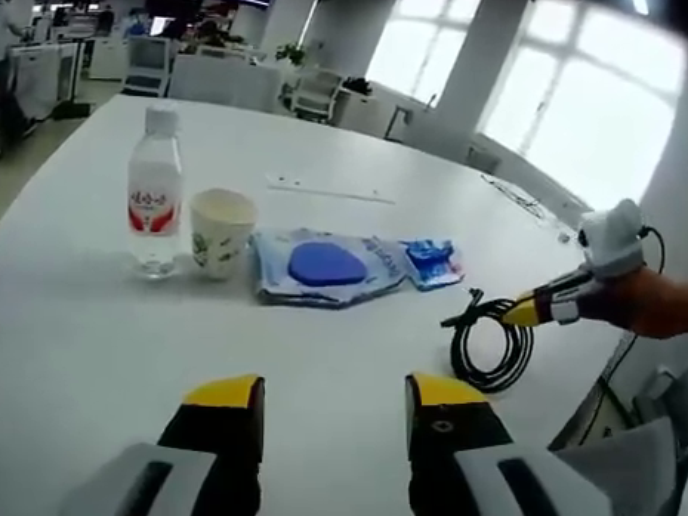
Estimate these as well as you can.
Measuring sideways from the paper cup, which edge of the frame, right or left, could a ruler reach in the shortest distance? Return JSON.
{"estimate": "left"}
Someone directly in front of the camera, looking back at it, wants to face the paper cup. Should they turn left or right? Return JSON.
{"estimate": "right"}
